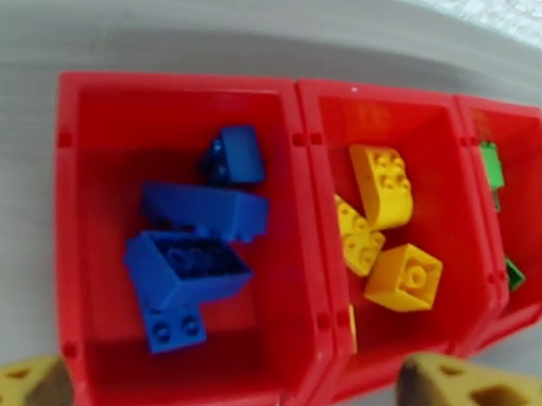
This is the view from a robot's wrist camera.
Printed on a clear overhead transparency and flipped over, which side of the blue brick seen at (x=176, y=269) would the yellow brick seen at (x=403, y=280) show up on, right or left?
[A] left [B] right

A

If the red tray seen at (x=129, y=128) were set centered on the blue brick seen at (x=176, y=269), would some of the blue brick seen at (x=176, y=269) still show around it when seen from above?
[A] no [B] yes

A

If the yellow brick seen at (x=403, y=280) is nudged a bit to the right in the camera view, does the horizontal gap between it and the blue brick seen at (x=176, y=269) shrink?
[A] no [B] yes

A

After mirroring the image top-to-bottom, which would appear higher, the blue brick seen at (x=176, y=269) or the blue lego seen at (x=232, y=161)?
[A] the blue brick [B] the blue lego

A

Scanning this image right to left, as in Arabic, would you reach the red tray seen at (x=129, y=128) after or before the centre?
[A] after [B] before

A

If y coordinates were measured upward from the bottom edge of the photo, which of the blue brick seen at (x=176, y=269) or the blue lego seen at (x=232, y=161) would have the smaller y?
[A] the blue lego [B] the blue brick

B

